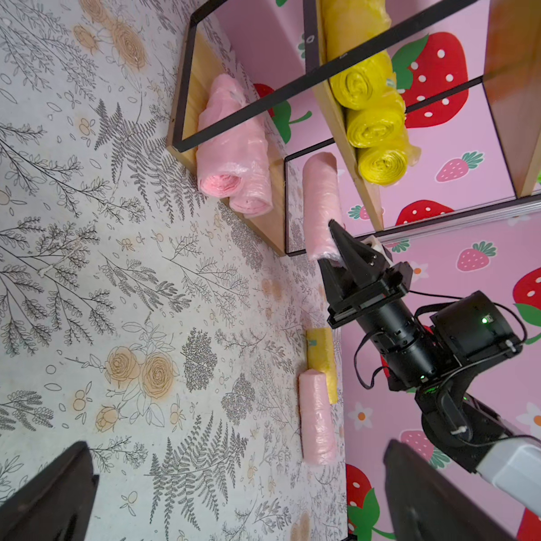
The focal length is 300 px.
[request] Which horizontal direction in the camera image points from the pink trash-bag roll near (229, 156) toward the yellow roll near (373, 125): right or left?
Options: left | right
[reply] right
[request] To give the pink trash-bag roll near (229, 156) more sideways clearance from the yellow roll near (373, 125), which way should the pink trash-bag roll near (229, 156) be slid in the image, left or right?
Options: left | right
[reply] left
